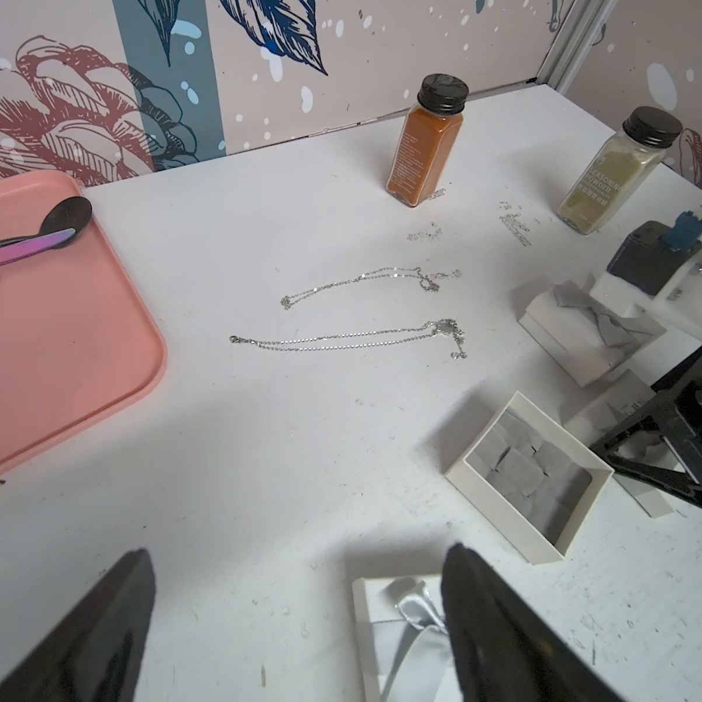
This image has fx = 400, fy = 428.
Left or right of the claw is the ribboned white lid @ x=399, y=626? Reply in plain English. In this image, the ribboned white lid @ x=399, y=626 sits on the gripper's right.
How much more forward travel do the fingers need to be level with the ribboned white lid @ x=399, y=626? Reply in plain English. The forward distance from the fingertips along the approach axis to the ribboned white lid @ x=399, y=626 is 5.1 centimeters.
